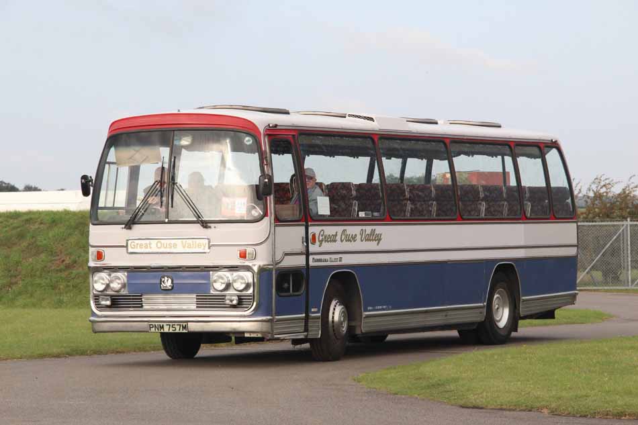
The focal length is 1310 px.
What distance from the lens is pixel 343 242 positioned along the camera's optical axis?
17.5m

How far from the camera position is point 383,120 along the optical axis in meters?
18.9

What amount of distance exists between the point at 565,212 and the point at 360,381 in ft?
29.8

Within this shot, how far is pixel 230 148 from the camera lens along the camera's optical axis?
16438 millimetres

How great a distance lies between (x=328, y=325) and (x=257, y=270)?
5.58ft

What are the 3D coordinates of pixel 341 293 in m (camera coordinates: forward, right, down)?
(17.66, 0.30, 1.09)

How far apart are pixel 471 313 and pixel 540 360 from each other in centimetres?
501

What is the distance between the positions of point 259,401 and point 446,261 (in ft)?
24.6

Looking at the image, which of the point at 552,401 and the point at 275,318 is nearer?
the point at 552,401

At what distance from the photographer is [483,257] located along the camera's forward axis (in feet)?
67.1

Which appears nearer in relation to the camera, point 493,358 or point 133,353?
point 493,358

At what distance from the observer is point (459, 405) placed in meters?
12.3

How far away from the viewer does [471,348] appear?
1986 cm

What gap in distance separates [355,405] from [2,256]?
32525mm

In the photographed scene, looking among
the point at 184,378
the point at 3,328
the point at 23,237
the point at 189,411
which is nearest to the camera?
the point at 189,411

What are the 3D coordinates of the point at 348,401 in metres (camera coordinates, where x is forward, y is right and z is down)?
(12.71, 0.28, 1.83)

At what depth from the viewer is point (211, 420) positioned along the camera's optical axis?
36.5 ft

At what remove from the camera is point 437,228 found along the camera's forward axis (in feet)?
63.7

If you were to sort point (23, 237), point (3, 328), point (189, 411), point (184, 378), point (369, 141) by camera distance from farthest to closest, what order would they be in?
point (23, 237) → point (3, 328) → point (369, 141) → point (184, 378) → point (189, 411)

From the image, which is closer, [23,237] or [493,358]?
[493,358]

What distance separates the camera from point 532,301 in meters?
21.7

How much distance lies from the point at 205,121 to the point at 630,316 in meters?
15.1

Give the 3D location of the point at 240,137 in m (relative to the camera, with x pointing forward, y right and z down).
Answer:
(16.42, -0.99, -0.93)
